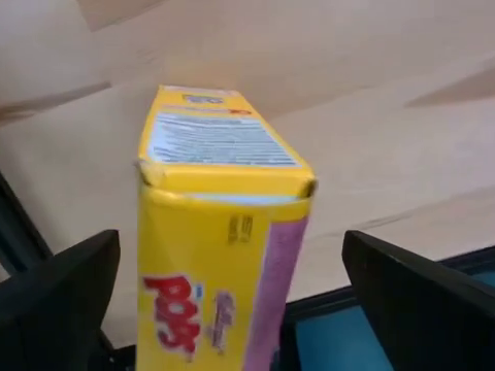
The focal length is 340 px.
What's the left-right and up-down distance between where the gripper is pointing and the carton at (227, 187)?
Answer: Left by 0.5 cm and up by 3.1 cm.
